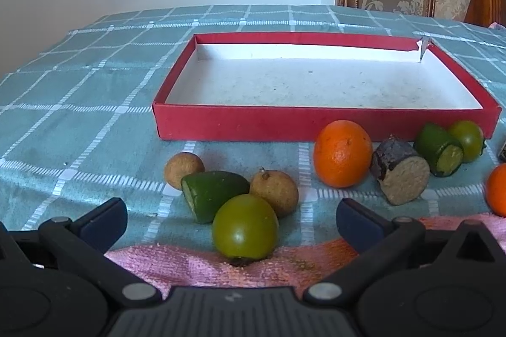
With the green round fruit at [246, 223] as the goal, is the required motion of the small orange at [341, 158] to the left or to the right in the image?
left
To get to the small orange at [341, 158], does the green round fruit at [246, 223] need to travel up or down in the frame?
up
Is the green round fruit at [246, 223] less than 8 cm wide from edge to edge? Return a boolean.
true
